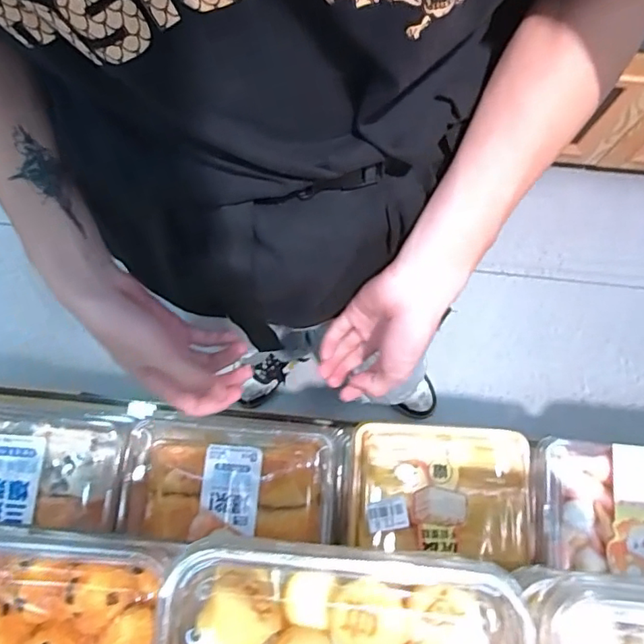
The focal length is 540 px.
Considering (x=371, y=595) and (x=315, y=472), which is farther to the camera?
(x=315, y=472)

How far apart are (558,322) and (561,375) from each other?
0.128m

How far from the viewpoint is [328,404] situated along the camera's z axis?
122.2 cm

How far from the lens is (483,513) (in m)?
0.540

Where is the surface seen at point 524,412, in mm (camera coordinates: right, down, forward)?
(465, 207, 1235)

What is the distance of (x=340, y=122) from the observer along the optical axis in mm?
309

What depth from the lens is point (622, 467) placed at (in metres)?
0.535

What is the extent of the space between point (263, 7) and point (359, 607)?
0.898 feet

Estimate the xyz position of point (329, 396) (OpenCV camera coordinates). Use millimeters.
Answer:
(17, 169, 1229)

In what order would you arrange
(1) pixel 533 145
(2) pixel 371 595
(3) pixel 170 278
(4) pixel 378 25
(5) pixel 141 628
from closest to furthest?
(4) pixel 378 25
(2) pixel 371 595
(5) pixel 141 628
(1) pixel 533 145
(3) pixel 170 278

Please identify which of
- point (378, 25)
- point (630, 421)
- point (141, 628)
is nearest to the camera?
point (378, 25)

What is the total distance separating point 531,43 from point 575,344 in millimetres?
1074

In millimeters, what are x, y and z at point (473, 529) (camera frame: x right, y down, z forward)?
(150, 205, 533)

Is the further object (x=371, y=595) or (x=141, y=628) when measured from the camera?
(x=141, y=628)

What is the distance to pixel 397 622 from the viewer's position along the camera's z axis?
24.3 centimetres

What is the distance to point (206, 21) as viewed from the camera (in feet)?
0.784

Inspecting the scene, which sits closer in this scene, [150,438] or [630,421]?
[150,438]

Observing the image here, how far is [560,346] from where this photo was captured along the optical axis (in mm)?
1256

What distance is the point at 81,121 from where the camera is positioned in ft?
1.084

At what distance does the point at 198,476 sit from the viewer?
0.541 m

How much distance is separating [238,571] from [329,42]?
0.844ft

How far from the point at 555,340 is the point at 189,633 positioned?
118.9 centimetres
